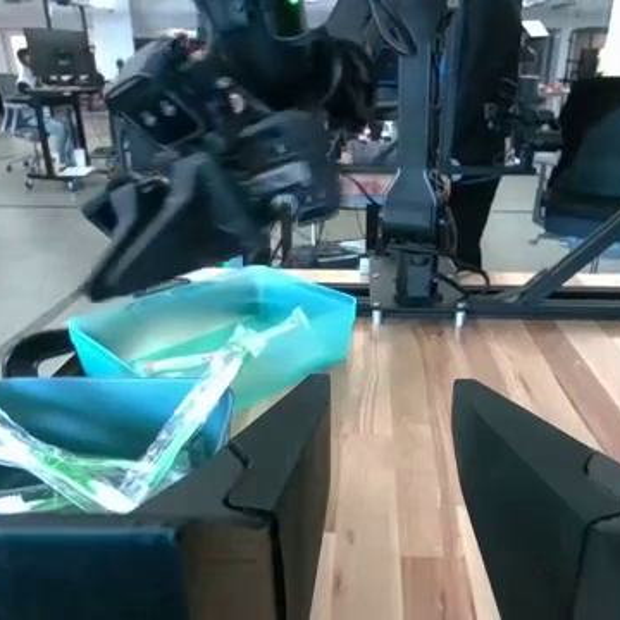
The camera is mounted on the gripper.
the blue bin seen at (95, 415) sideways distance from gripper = Left 0.21 m.
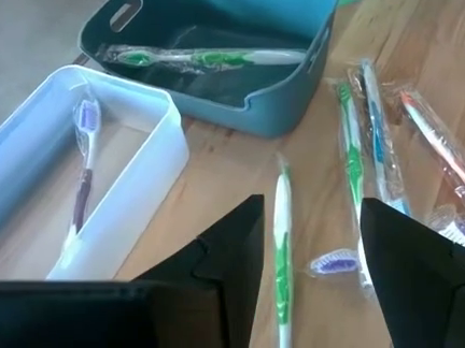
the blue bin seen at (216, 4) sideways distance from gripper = Left 0.08 m.
